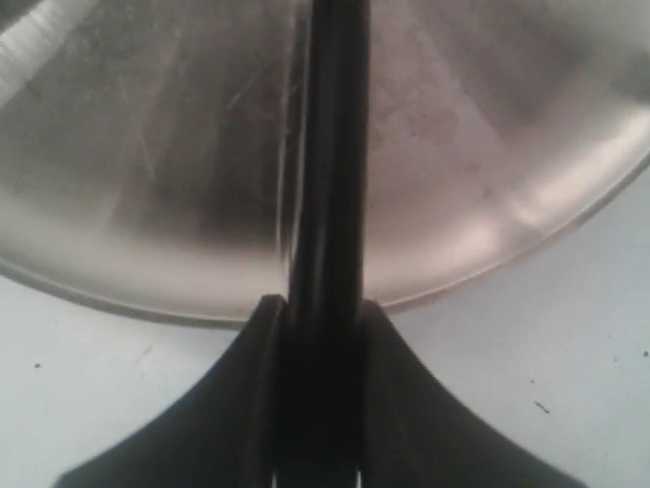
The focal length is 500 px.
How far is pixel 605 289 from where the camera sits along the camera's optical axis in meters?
0.156

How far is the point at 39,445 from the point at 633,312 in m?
0.183

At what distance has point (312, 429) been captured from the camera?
3.94 inches

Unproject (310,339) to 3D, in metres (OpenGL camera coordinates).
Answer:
(-0.003, -0.024, -0.103)

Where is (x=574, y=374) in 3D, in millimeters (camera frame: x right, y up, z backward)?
(80, -49, -161)

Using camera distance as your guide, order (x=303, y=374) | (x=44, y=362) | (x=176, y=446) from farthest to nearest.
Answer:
1. (x=44, y=362)
2. (x=303, y=374)
3. (x=176, y=446)

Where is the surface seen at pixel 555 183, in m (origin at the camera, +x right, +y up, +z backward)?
(0.067, 0.011, -0.146)

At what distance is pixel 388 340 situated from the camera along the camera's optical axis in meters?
0.095

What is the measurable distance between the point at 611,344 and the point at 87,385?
0.159m

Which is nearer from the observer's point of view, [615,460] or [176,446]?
[176,446]

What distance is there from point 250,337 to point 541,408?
0.114m

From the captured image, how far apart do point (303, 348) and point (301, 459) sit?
0.069ft

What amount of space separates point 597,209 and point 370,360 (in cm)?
9.7

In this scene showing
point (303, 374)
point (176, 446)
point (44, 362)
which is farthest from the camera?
point (44, 362)

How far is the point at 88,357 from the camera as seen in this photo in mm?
139

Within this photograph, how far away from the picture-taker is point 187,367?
0.466ft

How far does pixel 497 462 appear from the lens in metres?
0.061

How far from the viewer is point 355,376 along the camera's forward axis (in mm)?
103

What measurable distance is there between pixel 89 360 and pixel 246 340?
69 millimetres

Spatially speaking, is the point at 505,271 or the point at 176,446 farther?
the point at 505,271

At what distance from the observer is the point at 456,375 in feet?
0.512

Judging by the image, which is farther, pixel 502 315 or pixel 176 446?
pixel 502 315

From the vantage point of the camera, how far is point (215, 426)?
0.068 meters
